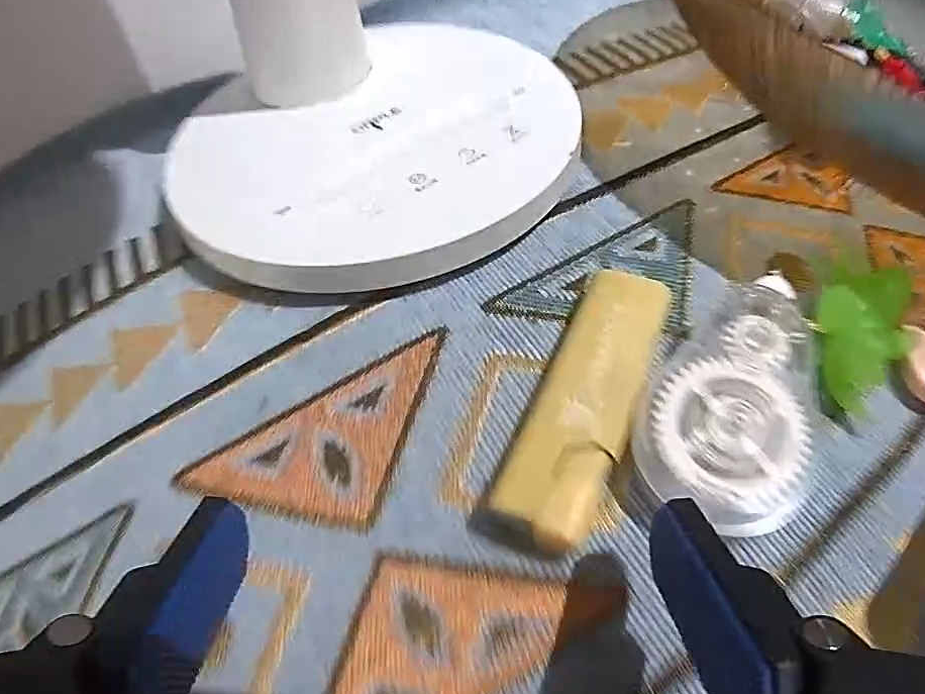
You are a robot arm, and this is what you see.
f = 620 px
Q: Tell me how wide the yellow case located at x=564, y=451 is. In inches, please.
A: 1.0
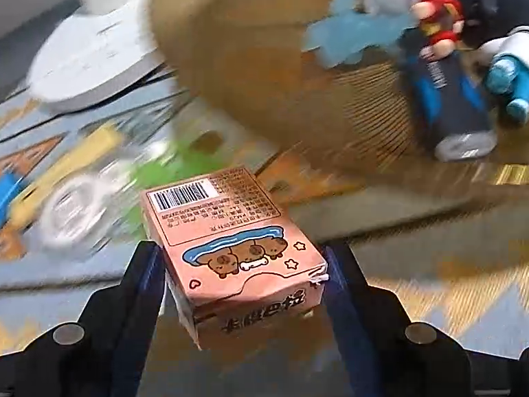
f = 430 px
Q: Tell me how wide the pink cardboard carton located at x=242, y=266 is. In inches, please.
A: 1.5
